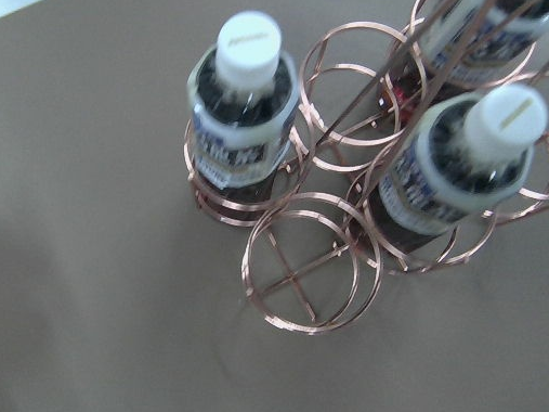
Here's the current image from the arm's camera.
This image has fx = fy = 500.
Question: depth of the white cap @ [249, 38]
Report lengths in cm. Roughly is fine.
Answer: 24 centimetres

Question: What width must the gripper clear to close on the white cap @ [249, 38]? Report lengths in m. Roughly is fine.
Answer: 0.03 metres

